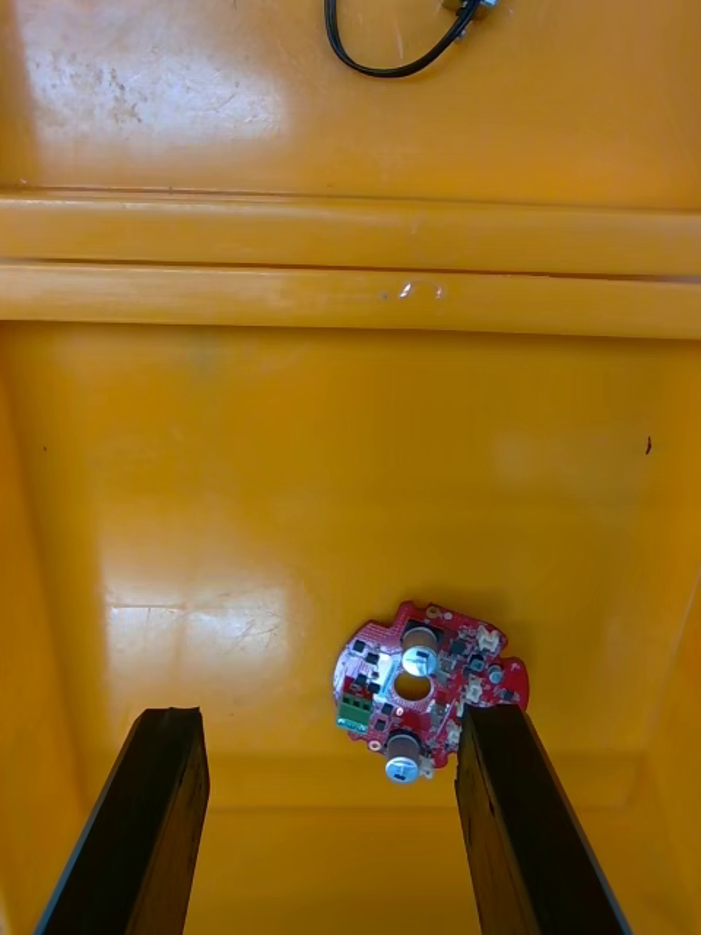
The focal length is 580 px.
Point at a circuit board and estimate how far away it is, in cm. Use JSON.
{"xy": [373, 693], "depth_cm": 26.2}
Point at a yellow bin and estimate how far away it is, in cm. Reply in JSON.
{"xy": [251, 348], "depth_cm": 21.7}
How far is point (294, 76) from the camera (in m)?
0.19
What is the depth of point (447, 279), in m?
0.15
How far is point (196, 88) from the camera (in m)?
0.19
